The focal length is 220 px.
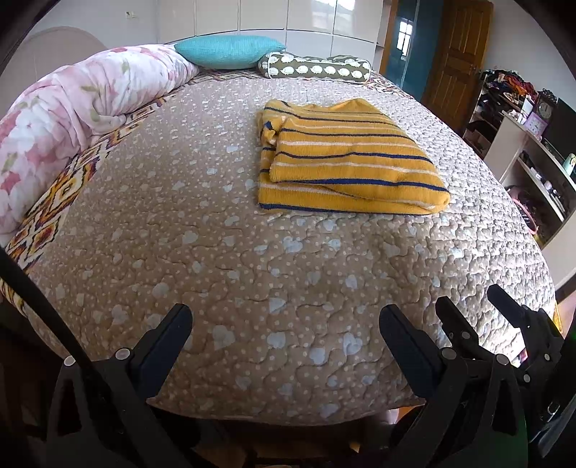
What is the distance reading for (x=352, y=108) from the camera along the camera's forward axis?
38.3 centimetres

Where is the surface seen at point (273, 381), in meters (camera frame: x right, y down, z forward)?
(-0.010, 0.109, 0.146)

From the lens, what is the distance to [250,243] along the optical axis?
217 mm

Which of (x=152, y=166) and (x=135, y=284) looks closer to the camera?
(x=135, y=284)

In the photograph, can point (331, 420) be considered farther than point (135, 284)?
No

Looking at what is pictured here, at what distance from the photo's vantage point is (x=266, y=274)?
0.656ft

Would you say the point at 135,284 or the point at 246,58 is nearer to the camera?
the point at 135,284

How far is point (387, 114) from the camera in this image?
1.473ft

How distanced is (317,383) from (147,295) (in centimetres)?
16.4

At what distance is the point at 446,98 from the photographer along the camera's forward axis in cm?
168.6

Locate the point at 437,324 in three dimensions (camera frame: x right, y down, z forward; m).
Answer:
(0.151, 0.085, 0.171)

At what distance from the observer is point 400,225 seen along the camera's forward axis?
0.242 meters

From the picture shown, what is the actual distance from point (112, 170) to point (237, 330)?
0.293 meters

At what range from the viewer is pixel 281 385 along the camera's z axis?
0.474 feet

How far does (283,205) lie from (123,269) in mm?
184

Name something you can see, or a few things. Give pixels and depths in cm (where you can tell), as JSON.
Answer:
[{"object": "striped sweater", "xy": [342, 158]}, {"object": "bare quilt", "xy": [215, 252], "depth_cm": 20.5}, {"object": "floral duvet", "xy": [71, 104]}]

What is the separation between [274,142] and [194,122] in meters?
0.205

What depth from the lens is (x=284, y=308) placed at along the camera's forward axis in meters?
0.183
